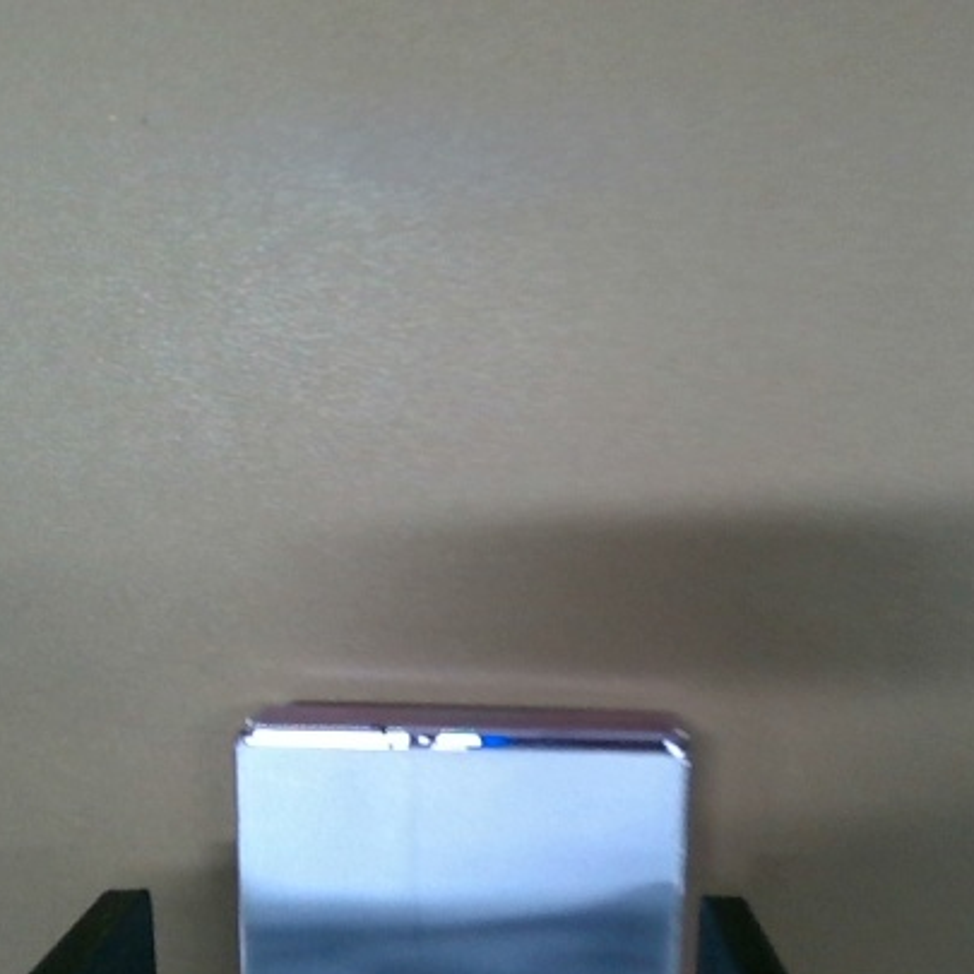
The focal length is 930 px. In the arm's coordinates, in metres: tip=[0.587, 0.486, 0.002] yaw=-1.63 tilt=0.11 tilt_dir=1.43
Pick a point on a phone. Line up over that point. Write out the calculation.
Phone: at (462, 927)
Going straight down, the gripper lands at: (435, 919)
Gap right in the image ~ 0.007 m
Gap up in the image ~ 0.003 m
Image right, in the arm's axes = (cos(yaw), sin(yaw)) = (cos(-1.63), sin(-1.63)) = (-0.059, -0.998)
Image up, in the arm's axes = (-sin(yaw), cos(yaw)) = (0.998, -0.059)
Move = gap right * image right + gap up * image up = 0.007 * (-0.059, -0.998) + 0.003 * (0.998, -0.059) = (0.003, -0.007) m
New position = tip + move = (0.587, 0.486) + (0.003, -0.007) = (0.590, 0.479) m
Distance to move = sqrt(0.003**2 + (-0.007)**2) = 0.008 m
Lined up before the move (within 0.02 m)? 0.008 < 0.02, so yes
